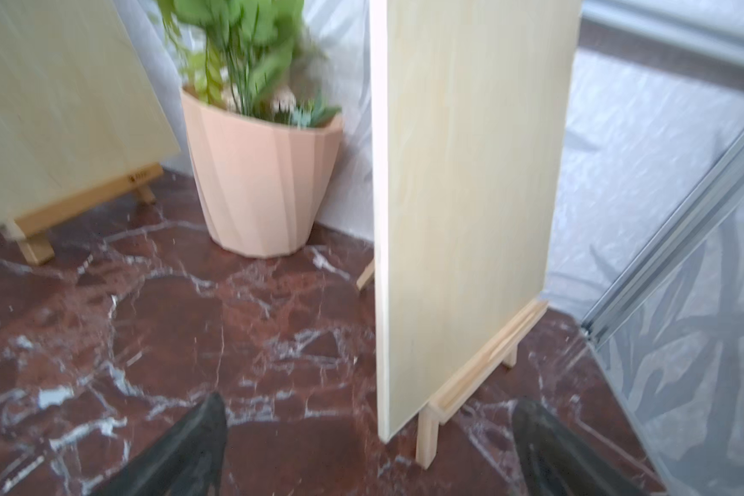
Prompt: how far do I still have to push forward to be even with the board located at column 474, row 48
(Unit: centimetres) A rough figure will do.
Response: 14

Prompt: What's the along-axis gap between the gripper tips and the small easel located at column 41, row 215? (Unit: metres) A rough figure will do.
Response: 0.22

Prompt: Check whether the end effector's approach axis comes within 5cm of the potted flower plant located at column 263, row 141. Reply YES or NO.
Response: NO.

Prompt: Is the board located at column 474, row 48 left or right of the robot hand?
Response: right

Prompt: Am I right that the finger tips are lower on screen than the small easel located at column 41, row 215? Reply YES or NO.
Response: YES.

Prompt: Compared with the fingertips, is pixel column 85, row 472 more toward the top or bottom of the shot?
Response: Bottom.

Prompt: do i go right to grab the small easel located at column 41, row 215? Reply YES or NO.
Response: NO.

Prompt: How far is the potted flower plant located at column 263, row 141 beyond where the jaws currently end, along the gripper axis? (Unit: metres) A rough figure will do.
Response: 0.26

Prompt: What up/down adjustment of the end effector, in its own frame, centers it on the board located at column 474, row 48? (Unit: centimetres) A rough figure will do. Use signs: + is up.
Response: 11

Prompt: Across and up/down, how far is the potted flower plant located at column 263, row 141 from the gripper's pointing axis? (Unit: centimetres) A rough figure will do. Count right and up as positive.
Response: -11, 4

